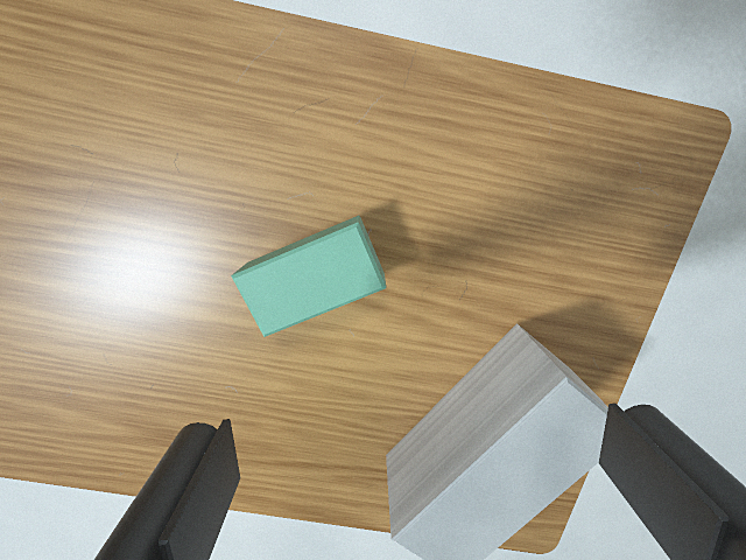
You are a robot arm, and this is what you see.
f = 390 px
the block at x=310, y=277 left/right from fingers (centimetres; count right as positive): -3.4
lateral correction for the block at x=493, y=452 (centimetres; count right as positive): 3.4
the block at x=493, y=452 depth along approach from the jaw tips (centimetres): 4.1
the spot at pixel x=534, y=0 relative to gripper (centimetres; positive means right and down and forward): [5.1, -12.0, 9.6]
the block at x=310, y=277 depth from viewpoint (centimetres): 15.2
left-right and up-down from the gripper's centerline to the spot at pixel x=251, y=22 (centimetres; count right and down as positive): [-5.6, -11.2]
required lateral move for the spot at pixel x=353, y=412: left
